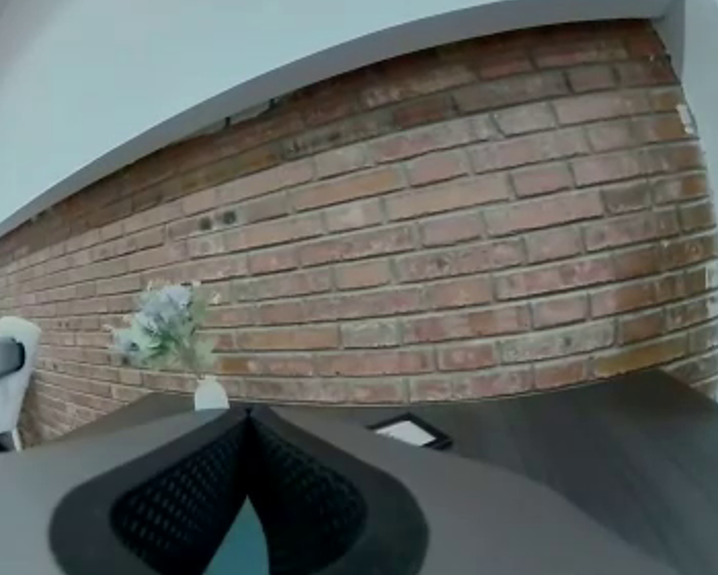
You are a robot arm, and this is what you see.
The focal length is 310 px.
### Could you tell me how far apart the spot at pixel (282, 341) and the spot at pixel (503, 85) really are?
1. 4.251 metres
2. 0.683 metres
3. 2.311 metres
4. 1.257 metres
2

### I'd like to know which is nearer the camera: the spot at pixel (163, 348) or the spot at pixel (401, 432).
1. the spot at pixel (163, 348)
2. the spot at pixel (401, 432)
1

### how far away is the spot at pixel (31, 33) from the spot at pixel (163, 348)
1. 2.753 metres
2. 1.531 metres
2

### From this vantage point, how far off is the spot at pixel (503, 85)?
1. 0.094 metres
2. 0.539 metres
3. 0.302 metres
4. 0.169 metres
2

